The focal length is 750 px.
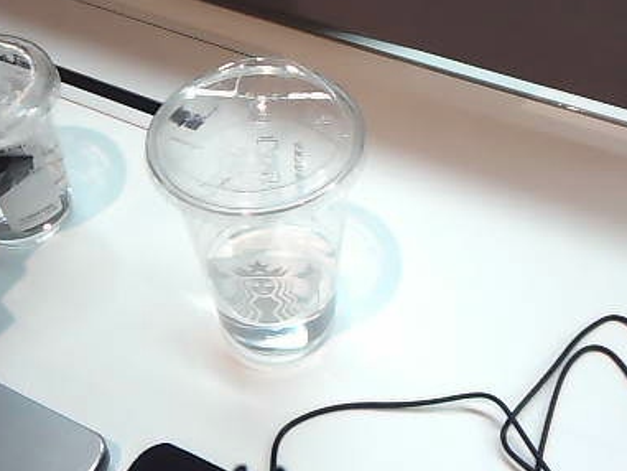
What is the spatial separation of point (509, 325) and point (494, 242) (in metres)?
0.060

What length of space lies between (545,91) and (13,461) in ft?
1.397

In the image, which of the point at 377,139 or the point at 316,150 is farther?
the point at 377,139

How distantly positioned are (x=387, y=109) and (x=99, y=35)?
252 millimetres

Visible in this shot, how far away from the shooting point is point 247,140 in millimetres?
321

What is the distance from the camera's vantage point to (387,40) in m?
0.562

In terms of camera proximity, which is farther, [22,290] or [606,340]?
[22,290]

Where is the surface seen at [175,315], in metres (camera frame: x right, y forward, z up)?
(-0.080, 0.439, -0.046)

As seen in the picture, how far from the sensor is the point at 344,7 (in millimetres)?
557

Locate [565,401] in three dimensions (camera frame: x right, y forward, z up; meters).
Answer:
(0.133, 0.395, -0.087)

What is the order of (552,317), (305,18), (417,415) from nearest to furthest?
(417,415) → (552,317) → (305,18)

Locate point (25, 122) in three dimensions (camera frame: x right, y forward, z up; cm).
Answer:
(-15.5, 40.8, 6.1)

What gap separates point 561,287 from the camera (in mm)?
441

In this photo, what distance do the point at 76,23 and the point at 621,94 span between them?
1.427 ft

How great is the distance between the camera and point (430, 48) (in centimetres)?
54.8

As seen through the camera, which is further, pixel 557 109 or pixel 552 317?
pixel 557 109

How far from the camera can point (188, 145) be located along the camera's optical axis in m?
0.320

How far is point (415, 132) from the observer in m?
0.531

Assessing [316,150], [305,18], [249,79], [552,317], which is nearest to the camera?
[316,150]

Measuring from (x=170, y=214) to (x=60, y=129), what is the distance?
12.4 centimetres

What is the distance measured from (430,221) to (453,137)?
82 millimetres

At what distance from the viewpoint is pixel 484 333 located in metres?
0.423

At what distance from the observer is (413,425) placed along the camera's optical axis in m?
0.390
